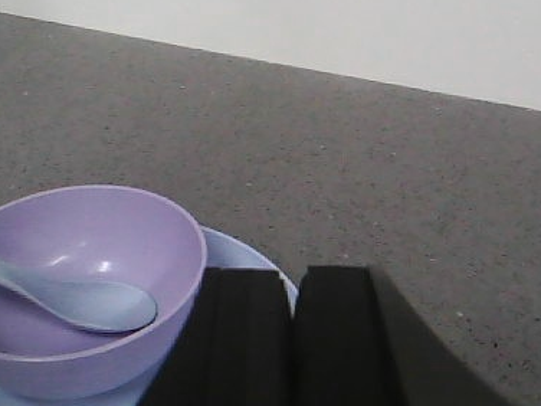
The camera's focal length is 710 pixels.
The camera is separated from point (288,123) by 24 in.
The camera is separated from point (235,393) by 3 in.
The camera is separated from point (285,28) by 27 in.
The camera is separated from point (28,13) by 31 in.
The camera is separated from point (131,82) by 26 in.
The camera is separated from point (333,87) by 27 in.
